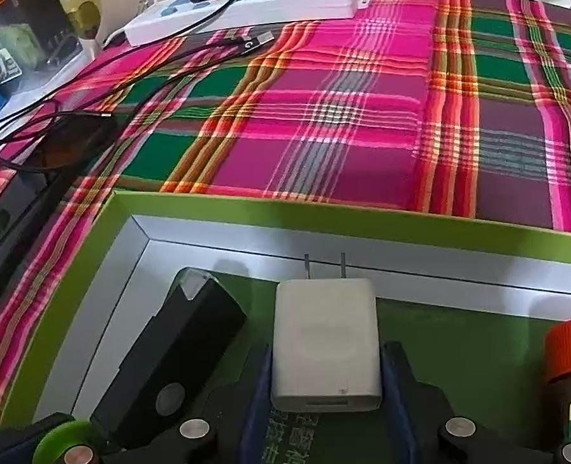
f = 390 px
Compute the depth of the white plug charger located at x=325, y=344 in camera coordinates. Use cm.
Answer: 11.1
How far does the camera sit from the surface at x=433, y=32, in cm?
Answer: 26.2
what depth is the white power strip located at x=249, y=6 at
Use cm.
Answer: 31.8
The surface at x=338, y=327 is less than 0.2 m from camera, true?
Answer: Yes
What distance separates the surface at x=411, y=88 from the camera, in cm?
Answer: 21.6
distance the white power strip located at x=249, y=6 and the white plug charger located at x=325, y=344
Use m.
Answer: 0.320
